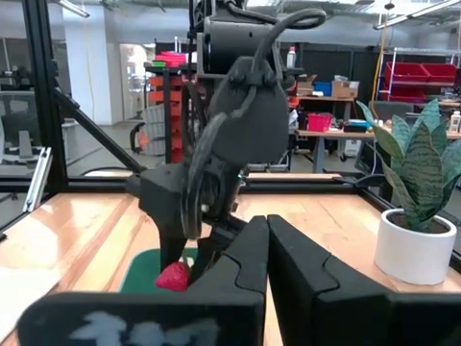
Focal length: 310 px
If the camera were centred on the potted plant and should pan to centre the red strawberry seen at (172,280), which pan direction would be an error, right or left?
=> Right
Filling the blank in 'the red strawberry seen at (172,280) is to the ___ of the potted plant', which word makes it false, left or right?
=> Right
